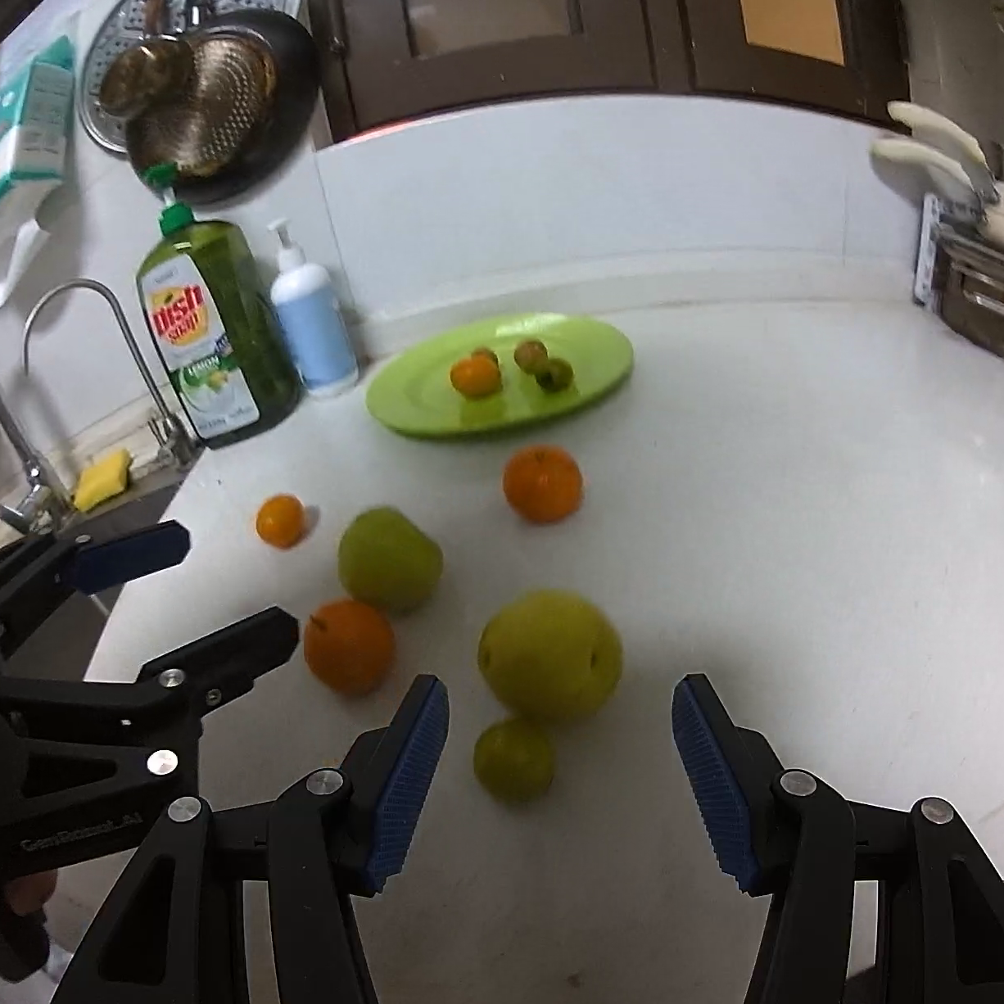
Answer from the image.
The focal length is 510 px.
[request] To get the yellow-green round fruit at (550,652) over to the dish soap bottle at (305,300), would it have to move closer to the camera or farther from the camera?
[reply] Farther
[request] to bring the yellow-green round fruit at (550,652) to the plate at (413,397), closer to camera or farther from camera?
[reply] Farther
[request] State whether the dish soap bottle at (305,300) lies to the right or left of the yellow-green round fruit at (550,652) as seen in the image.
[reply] Left
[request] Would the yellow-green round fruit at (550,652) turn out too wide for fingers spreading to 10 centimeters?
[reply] No
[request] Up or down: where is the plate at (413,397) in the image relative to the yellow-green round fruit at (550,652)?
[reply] Up
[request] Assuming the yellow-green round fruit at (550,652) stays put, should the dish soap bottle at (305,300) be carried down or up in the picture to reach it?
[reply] Down
